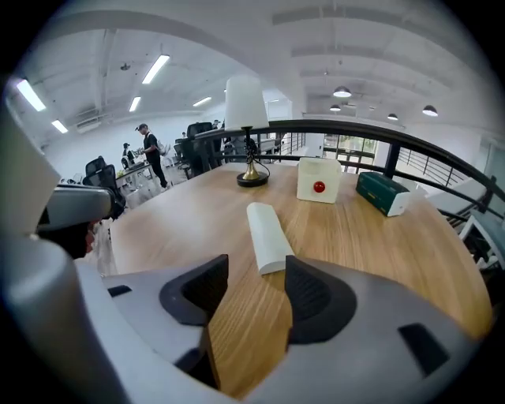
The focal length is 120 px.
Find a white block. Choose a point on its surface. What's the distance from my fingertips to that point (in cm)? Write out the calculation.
Where the fingertips would meet: pixel (246, 255), depth ≈ 10.7 cm
White block: pixel (267, 235), depth ≈ 20.2 cm
Forward = object depth - fingertip depth = 20.2 - 10.7 = 9.5 cm
Right of the fingertips ≈ 3.0 cm
Down from the fingertips ≈ 0.9 cm
Total distance = sqrt(forward^2 + right^2 + down^2) = sqrt(9.5^2 + 3.0^2 + 0.9^2) = 10.0 cm
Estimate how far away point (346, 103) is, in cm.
340.0
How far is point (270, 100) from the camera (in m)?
4.20
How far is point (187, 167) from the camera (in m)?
1.63
